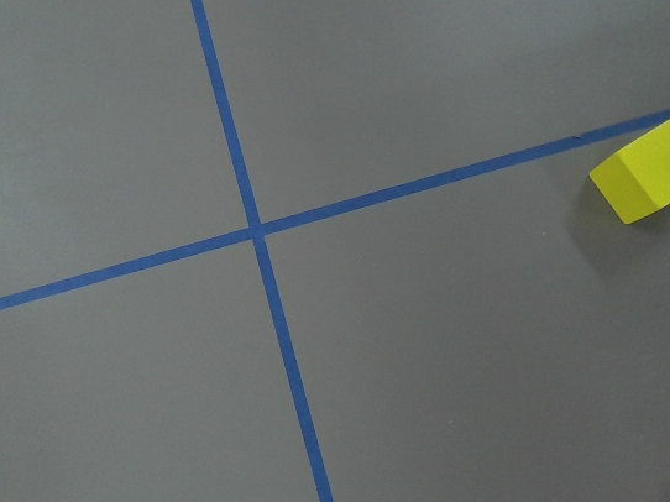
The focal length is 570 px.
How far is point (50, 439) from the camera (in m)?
0.451
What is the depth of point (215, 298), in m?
0.458
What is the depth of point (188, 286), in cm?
46.2
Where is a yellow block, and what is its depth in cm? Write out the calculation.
Location: (643, 171)
Edge pixels: (630, 143), (668, 205)
Apparent span = √((668 - 630)² + (205 - 143)²) = 73 px
Physical span ≈ 5.0 cm
Depth = focal length · physical span / apparent span = 570 · 5.0 / 73 = 39.0 cm
